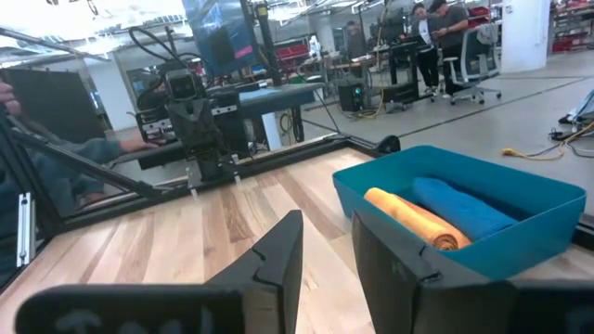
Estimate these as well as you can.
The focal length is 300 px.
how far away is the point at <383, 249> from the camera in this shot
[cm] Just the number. 7.4
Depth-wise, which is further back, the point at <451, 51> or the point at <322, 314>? point at <451, 51>
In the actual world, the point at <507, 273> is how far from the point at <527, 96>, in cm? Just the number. 428.2
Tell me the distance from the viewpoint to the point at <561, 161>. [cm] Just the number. 202.7
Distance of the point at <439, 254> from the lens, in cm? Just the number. 7.0
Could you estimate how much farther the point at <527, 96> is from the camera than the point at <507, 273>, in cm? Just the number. 327.8
